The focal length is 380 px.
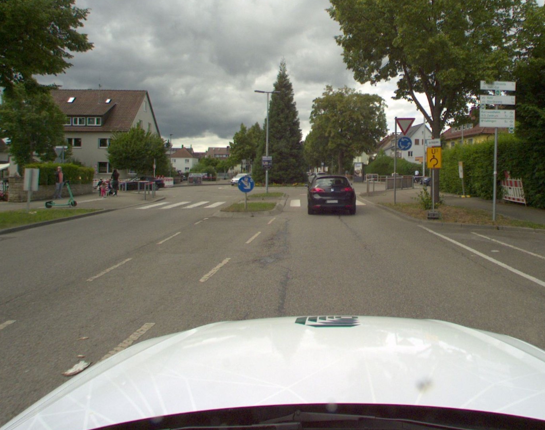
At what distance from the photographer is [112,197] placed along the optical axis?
80.6ft

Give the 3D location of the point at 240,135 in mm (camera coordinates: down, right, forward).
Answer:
(-13222, -5039, 64280)

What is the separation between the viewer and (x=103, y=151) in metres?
50.3

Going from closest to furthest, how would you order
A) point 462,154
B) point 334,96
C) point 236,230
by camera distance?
point 236,230, point 462,154, point 334,96

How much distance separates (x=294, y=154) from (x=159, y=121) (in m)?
29.3

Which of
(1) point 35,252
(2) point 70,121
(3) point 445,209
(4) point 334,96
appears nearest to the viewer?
(1) point 35,252

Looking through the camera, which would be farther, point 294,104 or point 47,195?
point 294,104

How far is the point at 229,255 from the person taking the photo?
7426 millimetres

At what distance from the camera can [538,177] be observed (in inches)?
484

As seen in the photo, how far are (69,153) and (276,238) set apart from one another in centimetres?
4254

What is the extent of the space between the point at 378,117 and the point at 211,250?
55508 millimetres

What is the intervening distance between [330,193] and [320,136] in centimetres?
4869

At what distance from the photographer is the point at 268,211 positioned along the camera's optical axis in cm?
1387

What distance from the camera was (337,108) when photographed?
58.4m

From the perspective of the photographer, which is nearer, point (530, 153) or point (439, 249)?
point (439, 249)

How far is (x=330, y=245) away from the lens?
7903 mm

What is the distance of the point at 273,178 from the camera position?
36885 millimetres

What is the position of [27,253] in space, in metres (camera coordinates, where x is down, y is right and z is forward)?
(0.68, -4.75, 8.45)

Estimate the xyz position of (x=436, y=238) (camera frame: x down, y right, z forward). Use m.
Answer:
(0.52, 3.69, 8.28)

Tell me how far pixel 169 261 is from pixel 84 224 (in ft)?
22.6

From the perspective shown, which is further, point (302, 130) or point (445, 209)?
point (302, 130)

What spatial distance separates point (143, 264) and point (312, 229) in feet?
15.2

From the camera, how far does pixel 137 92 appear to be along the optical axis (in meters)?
53.5
